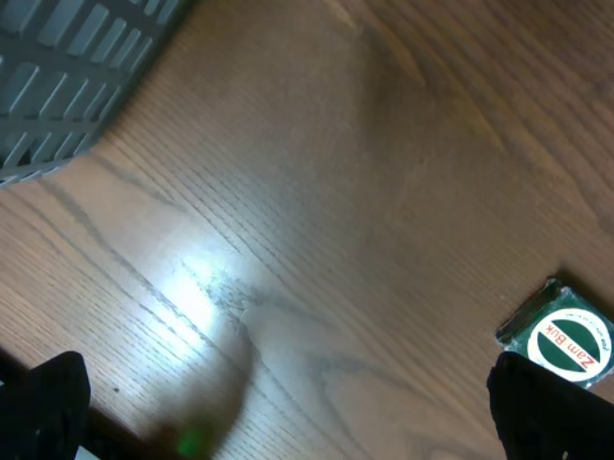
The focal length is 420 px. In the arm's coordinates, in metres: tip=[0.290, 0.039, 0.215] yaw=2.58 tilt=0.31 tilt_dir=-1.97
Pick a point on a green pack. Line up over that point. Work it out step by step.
Green pack: pixel (558, 331)
Where the gripper would land: (298, 231)
Error right in the picture ≈ 0.184 m
Error up in the picture ≈ -0.064 m
Picture right, in the arm's axes = (cos(yaw), sin(yaw)) = (cos(2.58), sin(2.58)) = (-0.846, 0.533)
Picture up, in the arm's axes = (-sin(yaw), cos(yaw)) = (-0.533, -0.846)
Move = error right · picture right + error up · picture up = 0.184 · (-0.846, 0.533) + (-0.064) · (-0.533, -0.846) = (-0.122, 0.152) m
New position = tip + move = (0.290, 0.039) + (-0.122, 0.152) = (0.168, 0.191) m
Distance to move = √((-0.122)² + 0.152²) = 0.195 m
Lined up before moving (within 0.02 m)? 0.195 ≥ 0.02, so no
